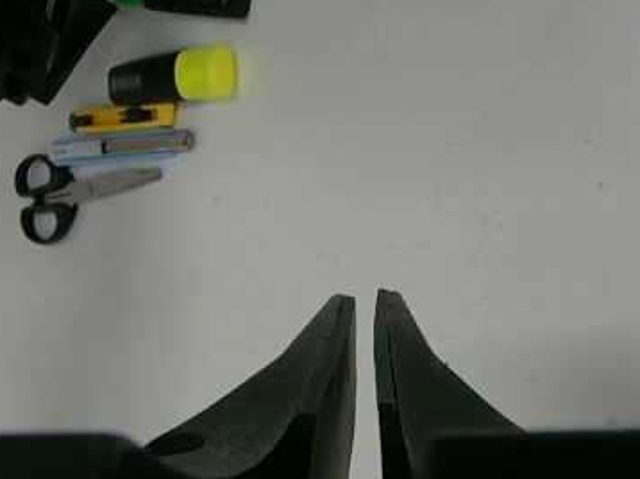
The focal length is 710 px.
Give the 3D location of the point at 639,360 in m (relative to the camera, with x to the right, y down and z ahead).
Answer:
(0.120, 0.046, 0.256)

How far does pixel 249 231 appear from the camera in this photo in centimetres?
38.9

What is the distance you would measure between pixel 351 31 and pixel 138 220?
0.198 m

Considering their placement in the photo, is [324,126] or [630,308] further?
[324,126]

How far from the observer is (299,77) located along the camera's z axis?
0.353 metres

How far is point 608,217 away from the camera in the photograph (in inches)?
10.14

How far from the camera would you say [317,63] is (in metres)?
0.344

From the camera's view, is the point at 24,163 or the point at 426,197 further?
the point at 24,163

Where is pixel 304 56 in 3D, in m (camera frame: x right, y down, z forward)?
(-0.007, -0.091, 0.349)

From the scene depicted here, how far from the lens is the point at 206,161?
406 mm

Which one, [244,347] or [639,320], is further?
[244,347]

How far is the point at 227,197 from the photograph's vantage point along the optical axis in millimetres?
397

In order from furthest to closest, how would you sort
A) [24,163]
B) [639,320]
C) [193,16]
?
[24,163], [193,16], [639,320]

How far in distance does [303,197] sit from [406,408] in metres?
0.279

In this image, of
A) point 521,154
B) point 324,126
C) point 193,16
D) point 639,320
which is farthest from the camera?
point 193,16

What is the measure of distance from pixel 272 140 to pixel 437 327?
0.131 meters

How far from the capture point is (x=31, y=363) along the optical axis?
566 millimetres

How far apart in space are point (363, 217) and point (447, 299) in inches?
2.27

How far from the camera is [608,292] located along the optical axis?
10.27 inches

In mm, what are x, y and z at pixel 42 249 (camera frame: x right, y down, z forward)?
(-202, 7, 538)

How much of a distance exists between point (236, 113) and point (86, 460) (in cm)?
36.2

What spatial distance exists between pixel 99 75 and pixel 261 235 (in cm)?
17.3

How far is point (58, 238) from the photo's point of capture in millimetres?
510
